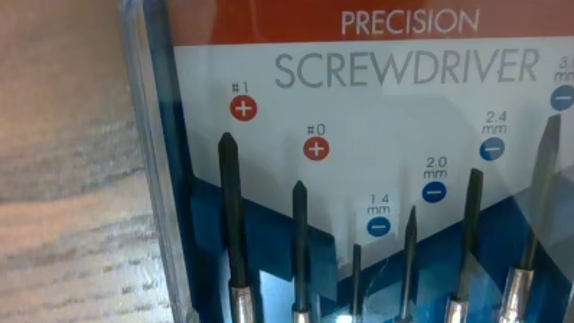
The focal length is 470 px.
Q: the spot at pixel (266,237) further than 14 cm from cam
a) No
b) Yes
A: a
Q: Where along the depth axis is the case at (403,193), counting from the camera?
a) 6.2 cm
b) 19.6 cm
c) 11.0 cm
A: a
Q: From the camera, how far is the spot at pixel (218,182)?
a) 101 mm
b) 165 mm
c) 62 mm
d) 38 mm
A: c
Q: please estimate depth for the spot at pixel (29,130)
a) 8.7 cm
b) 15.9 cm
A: a
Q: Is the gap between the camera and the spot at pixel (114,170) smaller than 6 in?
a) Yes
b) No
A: a
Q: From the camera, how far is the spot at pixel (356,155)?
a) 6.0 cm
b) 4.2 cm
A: a
